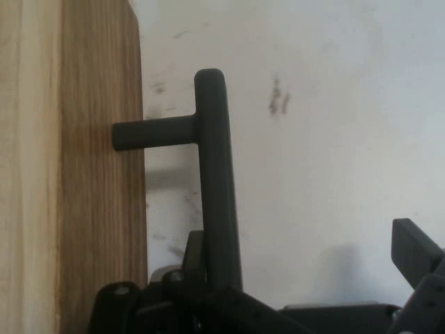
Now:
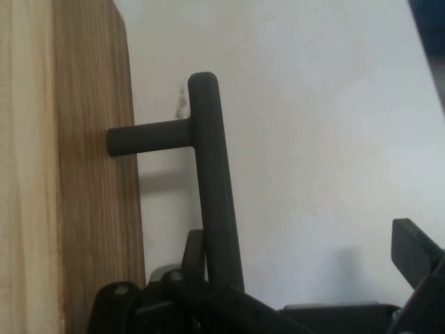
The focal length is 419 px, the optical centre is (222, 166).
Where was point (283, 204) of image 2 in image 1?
[384, 199]
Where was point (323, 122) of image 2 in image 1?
[428, 116]
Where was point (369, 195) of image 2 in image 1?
out of view
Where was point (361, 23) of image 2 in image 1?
out of view
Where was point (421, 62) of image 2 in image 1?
out of view
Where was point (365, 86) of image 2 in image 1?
out of view
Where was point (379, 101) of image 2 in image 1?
out of view
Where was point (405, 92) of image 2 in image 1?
out of view
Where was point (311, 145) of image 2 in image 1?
[415, 139]
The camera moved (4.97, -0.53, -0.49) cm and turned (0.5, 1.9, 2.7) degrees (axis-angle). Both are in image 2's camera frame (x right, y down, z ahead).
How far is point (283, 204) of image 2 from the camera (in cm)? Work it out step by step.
In image 1: (384, 199)
Lens distortion: small
Corrected for the turn = (384, 199) rotated by (-0.5, -1.9, -2.7) degrees = (370, 195)
Shift in x = 370 - 283 = 87 px
Pixels from centre = 370 - 222 = 148 px
Depth = (focal length * move right - pixels from centre * move ahead) / shift = (419 * 4.97 - 148 * (-0.49)) / 87 = (2082.43 - (-72.52)) / 87 = 2154.95 / 87 = 24.8 cm
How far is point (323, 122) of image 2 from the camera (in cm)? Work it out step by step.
In image 1: (428, 116)
Lens distortion: small
Corrected for the turn = (428, 116) rotated by (-0.5, -1.9, -2.7) degrees = (408, 111)
Shift in x = 408 - 323 = 85 px
Pixels from centre = 408 - 222 = 186 px
Depth = (focal length * move right - pixels from centre * move ahead) / shift = (419 * 4.97 - 186 * (-0.49)) / 85 = (2082.43 - (-91.14)) / 85 = 2173.57 / 85 = 25.6 cm
